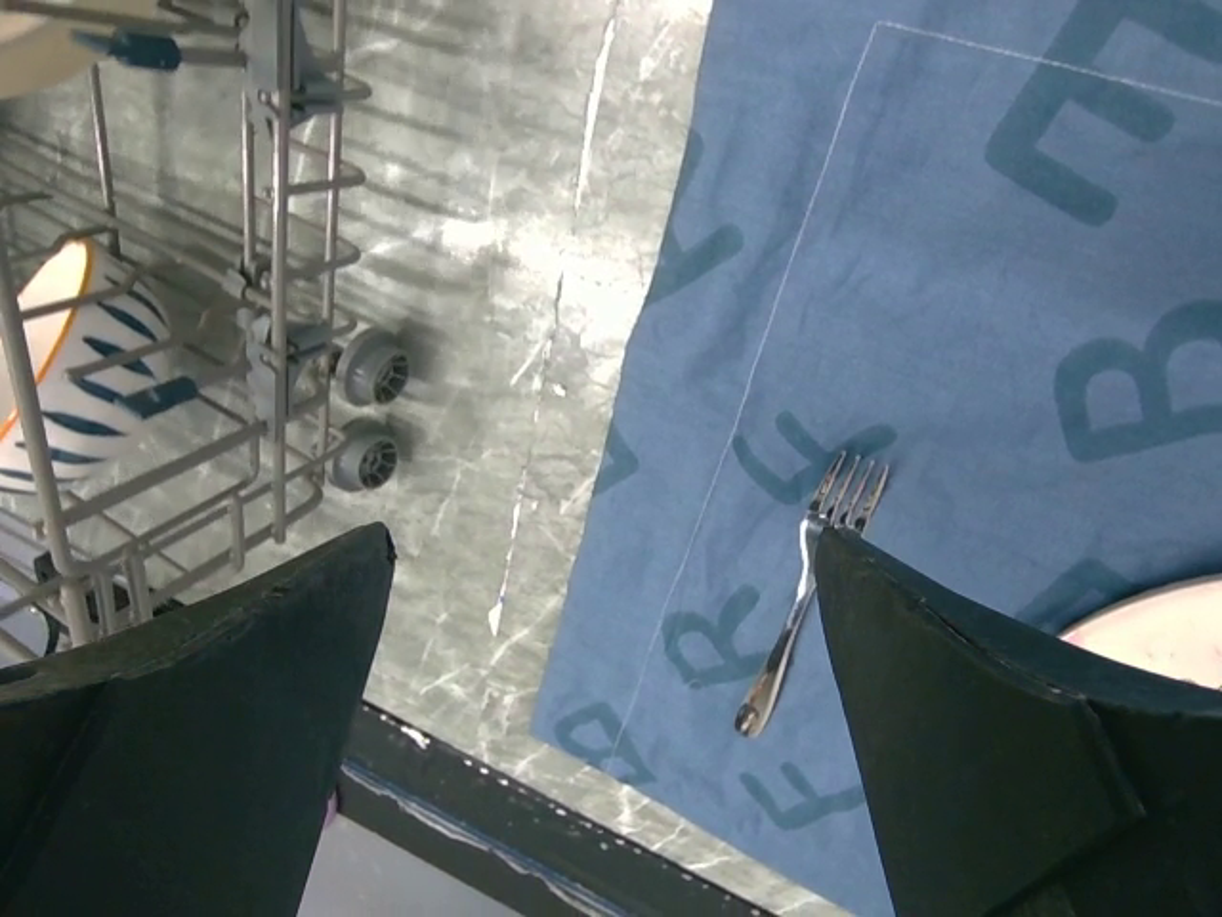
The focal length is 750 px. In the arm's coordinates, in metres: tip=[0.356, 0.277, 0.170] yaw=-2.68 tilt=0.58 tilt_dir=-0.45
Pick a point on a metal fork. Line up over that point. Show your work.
Metal fork: pixel (833, 507)
Where the gripper would land: (766, 351)
Gap right in the image ~ 0.030 m
Gap up in the image ~ -0.059 m
Image right, in the arm's axes = (cos(yaw), sin(yaw)) = (cos(-2.68), sin(-2.68)) = (-0.895, -0.445)
Image up, in the arm's axes = (-sin(yaw), cos(yaw)) = (0.445, -0.895)
Move = gap right * image right + gap up * image up = 0.030 * (-0.895, -0.445) + (-0.059) * (0.445, -0.895) = (-0.053, 0.039) m
Goal = tip + move = (0.356, 0.277) + (-0.053, 0.039) = (0.303, 0.316) m
Distance to move = sqrt((-0.053)**2 + 0.039**2) = 0.066 m
Lined up before the move (within 0.02 m)? 0.066 >= 0.02, so no
